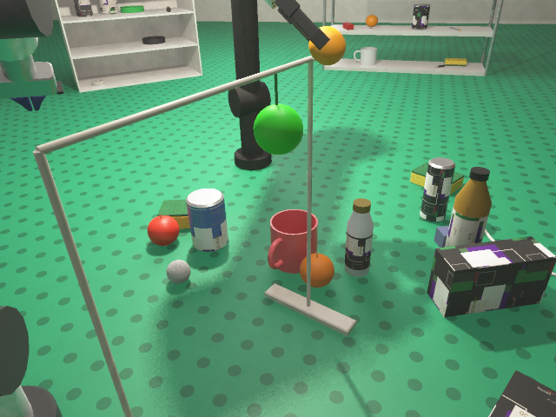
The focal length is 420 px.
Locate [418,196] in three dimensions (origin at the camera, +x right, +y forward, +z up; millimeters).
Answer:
(339, 1016, 28)

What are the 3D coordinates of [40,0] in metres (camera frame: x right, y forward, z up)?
(-0.285, 0.506, 0.250)

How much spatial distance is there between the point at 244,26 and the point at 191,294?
2.104 feet

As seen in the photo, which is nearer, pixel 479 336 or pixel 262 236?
pixel 479 336

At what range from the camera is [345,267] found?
2.555 ft

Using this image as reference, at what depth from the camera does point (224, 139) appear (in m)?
1.39

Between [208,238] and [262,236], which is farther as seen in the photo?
[262,236]

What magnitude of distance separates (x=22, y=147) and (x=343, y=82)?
135.5 cm

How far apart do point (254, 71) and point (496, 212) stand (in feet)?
2.18

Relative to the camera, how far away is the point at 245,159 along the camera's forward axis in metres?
1.16

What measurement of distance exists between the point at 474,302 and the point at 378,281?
0.16m

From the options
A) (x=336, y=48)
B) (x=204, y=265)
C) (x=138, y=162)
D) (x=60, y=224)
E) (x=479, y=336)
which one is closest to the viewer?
(x=60, y=224)

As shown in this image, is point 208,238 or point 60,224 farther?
point 208,238

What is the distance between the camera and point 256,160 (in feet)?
3.79

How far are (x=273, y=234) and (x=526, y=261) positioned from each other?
40.8 cm

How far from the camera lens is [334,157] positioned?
1232mm

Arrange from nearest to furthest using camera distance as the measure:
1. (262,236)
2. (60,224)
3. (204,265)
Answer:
(60,224), (204,265), (262,236)

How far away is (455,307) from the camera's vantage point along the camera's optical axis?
2.188 ft

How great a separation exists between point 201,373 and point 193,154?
2.662 feet

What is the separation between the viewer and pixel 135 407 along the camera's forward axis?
55.3cm

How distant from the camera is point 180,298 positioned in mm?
732

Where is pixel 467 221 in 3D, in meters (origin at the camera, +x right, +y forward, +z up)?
(0.328, 0.727, -0.022)

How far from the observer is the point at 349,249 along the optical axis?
2.453ft
